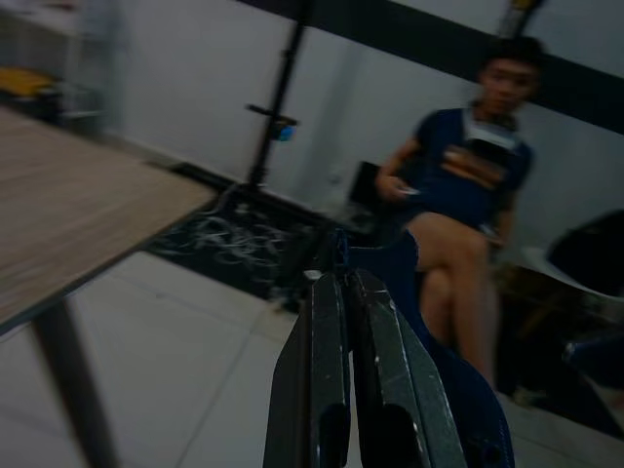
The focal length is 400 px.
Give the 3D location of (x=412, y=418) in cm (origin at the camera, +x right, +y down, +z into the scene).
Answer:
(1.5, 3.0, 6.3)

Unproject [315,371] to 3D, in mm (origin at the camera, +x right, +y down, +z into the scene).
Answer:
(0, 24, 69)

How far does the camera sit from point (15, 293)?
0.235 meters

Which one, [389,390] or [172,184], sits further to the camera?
[172,184]

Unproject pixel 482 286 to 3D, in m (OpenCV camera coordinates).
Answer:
(0.405, 0.132, 0.973)

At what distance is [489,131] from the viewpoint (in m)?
1.335

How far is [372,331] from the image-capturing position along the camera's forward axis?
0.078 meters

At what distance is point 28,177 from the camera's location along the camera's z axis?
13.84 inches

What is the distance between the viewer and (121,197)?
0.374 meters

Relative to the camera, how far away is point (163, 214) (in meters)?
0.376

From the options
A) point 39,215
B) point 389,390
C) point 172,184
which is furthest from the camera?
point 172,184

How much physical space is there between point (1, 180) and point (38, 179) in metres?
0.027

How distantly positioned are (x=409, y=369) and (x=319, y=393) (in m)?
0.017

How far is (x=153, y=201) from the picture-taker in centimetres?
38.9

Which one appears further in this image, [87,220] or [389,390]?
[87,220]

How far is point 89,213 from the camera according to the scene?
33.6cm

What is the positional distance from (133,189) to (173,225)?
0.204 ft

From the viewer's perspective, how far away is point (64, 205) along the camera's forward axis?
332 mm

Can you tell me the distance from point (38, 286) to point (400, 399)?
10.28 inches

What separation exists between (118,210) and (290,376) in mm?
333

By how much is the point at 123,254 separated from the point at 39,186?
0.113 meters

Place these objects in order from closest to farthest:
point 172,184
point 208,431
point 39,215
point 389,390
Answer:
point 389,390 < point 39,215 < point 172,184 < point 208,431
